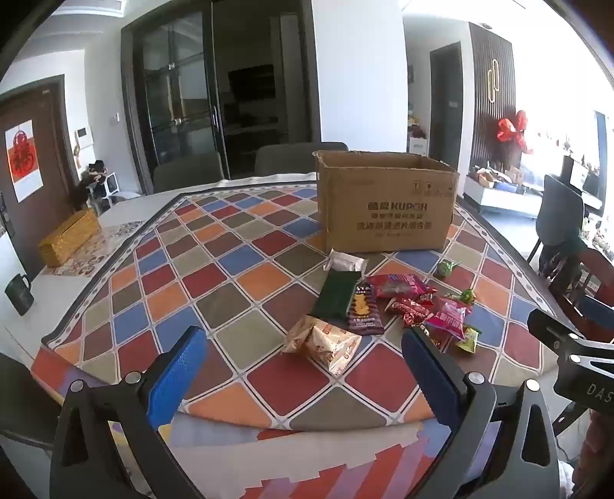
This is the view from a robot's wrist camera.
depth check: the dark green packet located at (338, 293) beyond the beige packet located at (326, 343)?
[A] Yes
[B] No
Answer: A
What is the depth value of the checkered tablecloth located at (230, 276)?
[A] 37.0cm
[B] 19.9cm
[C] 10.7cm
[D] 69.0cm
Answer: A
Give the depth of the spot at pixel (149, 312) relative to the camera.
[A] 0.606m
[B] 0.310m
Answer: B
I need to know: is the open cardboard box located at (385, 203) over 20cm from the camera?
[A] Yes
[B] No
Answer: A
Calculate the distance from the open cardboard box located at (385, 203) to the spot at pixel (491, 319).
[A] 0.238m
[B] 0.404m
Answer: A
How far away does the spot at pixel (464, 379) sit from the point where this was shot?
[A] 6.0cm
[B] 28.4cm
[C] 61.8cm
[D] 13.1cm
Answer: A
